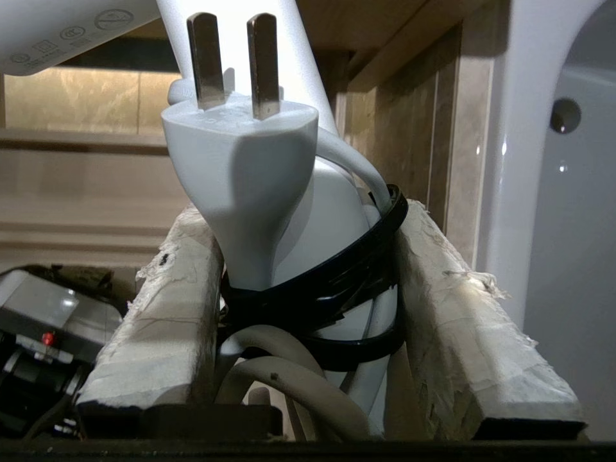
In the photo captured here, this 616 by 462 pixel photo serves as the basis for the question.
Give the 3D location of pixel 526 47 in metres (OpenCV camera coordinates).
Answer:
(0.275, -0.233, 0.550)

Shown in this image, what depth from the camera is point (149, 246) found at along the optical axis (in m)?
0.817

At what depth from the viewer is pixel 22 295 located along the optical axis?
825 mm

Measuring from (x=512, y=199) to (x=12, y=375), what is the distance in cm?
106.8

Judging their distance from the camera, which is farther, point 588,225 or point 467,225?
point 588,225

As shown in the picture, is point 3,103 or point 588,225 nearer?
point 3,103

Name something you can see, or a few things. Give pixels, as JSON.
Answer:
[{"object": "plug", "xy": [237, 160]}, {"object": "barrel", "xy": [24, 32]}]

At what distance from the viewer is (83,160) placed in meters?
0.807

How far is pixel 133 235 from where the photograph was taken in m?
0.836

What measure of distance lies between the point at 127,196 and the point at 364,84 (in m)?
0.520

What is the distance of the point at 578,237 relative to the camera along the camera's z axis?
0.904 metres

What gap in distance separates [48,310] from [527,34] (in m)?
0.976

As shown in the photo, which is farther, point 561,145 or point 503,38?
point 561,145

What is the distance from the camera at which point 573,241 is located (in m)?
0.903

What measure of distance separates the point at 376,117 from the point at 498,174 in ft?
1.208

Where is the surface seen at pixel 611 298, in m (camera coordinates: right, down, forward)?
(0.634, 0.143, 0.925)

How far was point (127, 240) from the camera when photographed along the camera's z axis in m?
0.830

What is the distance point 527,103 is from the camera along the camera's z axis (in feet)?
1.824
